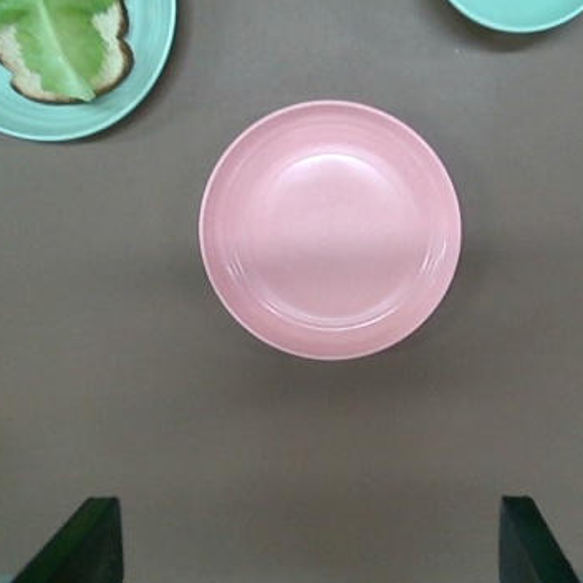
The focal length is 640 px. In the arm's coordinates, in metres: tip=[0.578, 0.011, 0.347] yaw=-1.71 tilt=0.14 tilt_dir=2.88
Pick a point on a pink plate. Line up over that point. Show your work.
Pink plate: pixel (333, 231)
Going straight down, the gripper lands at: (347, 244)
Offset right in the image ≈ -0.011 m
Offset up in the image ≈ 0.011 m
Image right, in the arm's axes = (cos(yaw), sin(yaw)) = (cos(-1.71), sin(-1.71)) = (-0.139, -0.990)
Image up, in the arm's axes = (-sin(yaw), cos(yaw)) = (0.990, -0.139)
Move = offset right × image right + offset up × image up = -0.011 × (-0.139, -0.990) + 0.011 × (0.990, -0.139) = (0.012, 0.009) m
Goal = tip + move = (0.578, 0.011) + (0.012, 0.009) = (0.590, 0.020) m
Distance to move = √(0.012² + 0.009²) = 0.015 m
Lined up to begin with (within 0.02 m)? 0.015 < 0.02, so yes
